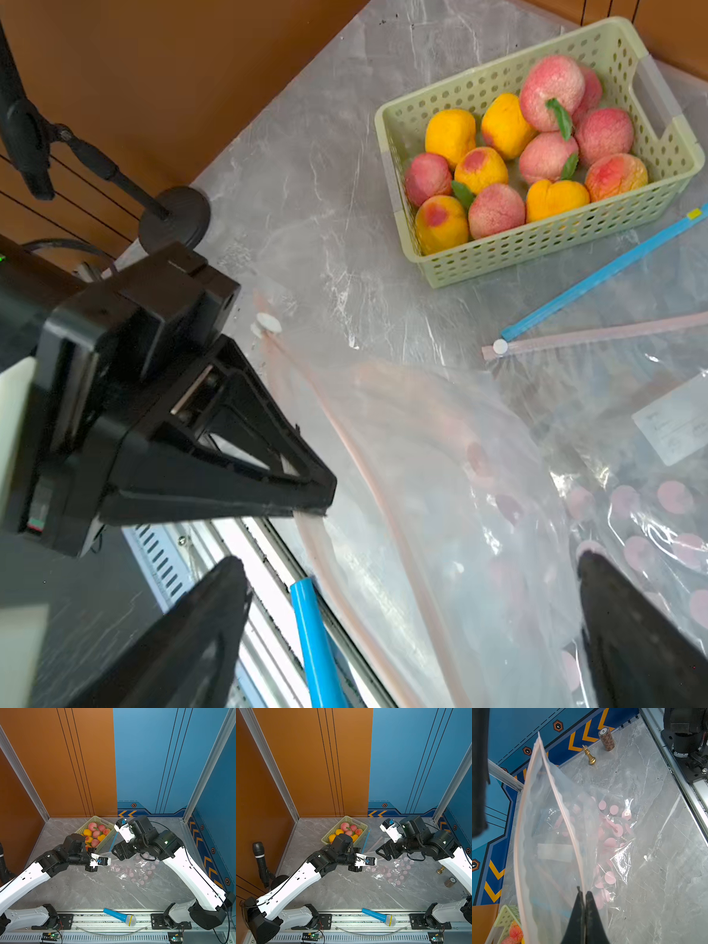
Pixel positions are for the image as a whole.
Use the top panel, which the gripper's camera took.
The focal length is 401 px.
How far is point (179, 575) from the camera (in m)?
0.452
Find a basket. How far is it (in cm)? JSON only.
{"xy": [543, 245], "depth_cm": 44.0}
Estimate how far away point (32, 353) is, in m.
0.129
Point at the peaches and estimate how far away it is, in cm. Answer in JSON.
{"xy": [553, 82], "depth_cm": 40.4}
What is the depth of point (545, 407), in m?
0.419
